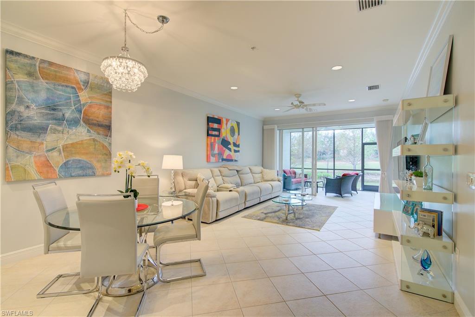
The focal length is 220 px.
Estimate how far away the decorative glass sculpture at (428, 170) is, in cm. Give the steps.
Endpoints: (427, 155), (427, 190)
Real span ≈ 32.3 cm
Span in pixels = 190 − 155 = 35 px
Depth = focal length × real span ÷ span in pixels = 220 × 32.3 ÷ 35 = 203.0 cm
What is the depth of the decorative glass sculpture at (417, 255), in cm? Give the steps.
Endpoints: (416, 248), (416, 261)
Real span ≈ 14.3 cm
Span in pixels = 261 − 248 = 13 px
Depth = focal length × real span ÷ span in pixels = 220 × 14.3 ÷ 13 = 242.0 cm
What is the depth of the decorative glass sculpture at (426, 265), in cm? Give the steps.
Endpoints: (426, 250), (429, 278)
Real span ≈ 27.5 cm
Span in pixels = √((429 − 426)² + (278 − 250)²) = 28 px
Depth = focal length × real span ÷ span in pixels = 220 × 27.5 ÷ 28 = 216.1 cm
